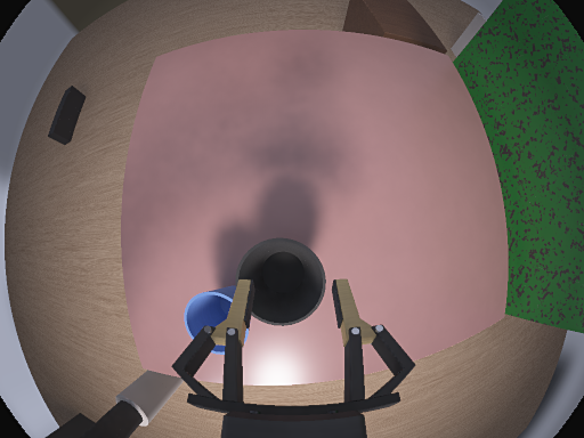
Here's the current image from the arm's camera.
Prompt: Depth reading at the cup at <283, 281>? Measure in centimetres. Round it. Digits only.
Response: 27

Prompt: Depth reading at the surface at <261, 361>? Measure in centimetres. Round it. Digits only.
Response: 26

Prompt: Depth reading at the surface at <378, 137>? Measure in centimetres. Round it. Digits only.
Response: 30

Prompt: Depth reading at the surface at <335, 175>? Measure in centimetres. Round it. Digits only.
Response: 29

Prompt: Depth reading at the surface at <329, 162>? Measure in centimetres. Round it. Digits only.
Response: 29

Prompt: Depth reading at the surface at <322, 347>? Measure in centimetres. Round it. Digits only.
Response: 26

